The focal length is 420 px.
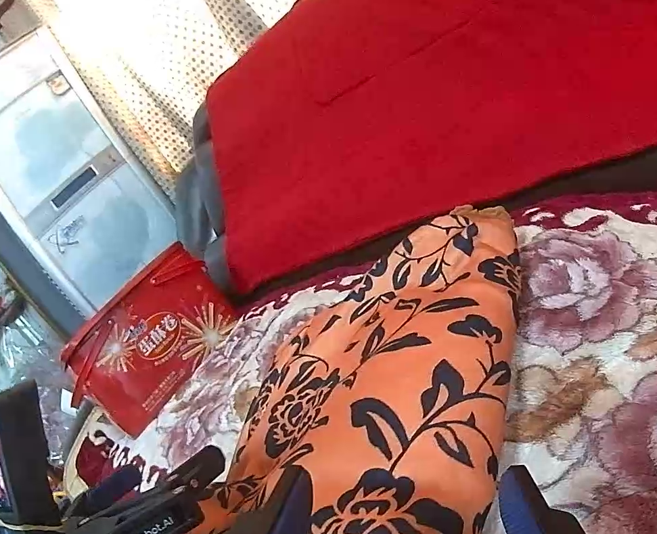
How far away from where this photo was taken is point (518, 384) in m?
0.224

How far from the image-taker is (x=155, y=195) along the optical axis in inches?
55.69

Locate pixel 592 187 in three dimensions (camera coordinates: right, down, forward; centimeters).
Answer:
(27.1, -9.9, 37.7)

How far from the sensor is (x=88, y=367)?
62.6 centimetres

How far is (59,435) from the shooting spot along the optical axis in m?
1.135

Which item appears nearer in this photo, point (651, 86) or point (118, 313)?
point (651, 86)

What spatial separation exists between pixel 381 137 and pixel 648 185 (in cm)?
37.0

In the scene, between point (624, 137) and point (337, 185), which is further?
point (337, 185)

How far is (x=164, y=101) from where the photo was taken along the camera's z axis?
121.7 cm

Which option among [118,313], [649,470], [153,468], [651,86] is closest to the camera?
[649,470]

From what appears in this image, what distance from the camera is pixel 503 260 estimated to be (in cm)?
27.7

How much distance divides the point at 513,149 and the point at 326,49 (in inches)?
15.17

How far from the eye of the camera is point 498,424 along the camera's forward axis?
7.09 inches

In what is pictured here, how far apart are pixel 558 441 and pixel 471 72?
45.8 cm

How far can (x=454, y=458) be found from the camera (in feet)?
0.532

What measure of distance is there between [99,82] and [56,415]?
115.2cm

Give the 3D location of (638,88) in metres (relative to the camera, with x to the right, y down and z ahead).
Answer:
(0.301, -0.210, 0.320)

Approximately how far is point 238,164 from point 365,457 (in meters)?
0.781

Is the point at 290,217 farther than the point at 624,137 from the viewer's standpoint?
Yes

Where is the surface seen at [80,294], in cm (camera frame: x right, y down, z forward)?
(-84.3, 4.2, 124.2)

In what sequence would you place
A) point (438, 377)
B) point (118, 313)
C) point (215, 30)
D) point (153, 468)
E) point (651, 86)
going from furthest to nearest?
point (215, 30), point (118, 313), point (153, 468), point (651, 86), point (438, 377)

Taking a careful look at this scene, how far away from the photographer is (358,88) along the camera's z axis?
0.615 metres

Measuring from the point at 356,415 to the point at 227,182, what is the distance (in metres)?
0.782
